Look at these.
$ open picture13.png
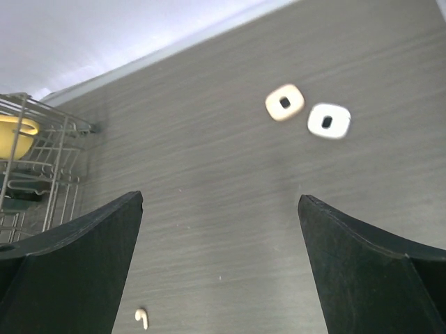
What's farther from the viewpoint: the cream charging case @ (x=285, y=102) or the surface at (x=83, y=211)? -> The surface at (x=83, y=211)
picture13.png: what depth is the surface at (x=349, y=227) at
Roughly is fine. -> 9 centimeters
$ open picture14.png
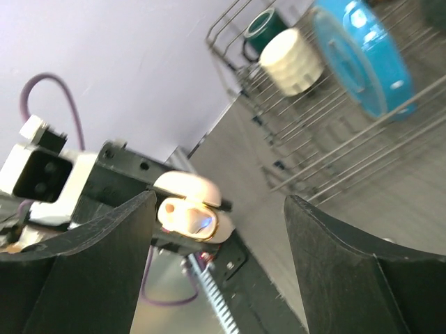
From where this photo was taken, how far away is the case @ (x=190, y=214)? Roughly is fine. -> 17 centimeters
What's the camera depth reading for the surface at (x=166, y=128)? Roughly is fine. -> 74 centimeters
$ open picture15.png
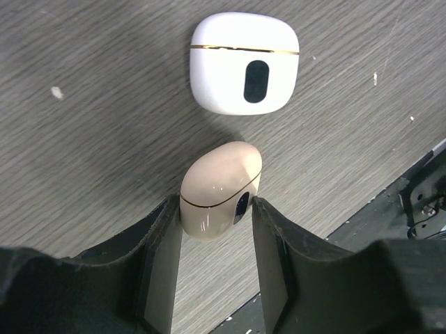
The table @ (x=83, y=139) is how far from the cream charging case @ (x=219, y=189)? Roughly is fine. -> 7 centimeters
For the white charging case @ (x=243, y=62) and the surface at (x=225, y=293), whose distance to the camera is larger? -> The surface at (x=225, y=293)
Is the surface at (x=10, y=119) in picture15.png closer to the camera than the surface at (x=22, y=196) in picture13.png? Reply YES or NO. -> YES
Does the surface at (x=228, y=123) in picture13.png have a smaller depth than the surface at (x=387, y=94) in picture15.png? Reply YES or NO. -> NO
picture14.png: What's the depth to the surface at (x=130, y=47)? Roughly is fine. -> 59 centimeters
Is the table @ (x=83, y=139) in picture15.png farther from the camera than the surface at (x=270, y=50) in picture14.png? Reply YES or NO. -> NO
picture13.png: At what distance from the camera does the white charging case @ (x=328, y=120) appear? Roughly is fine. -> 36 centimeters
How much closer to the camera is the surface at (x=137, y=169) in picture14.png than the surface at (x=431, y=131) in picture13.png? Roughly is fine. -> 11 centimeters
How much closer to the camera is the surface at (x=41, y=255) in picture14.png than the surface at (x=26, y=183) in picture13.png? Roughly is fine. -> 44 centimeters
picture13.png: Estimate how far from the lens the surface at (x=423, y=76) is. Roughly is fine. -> 35 centimeters
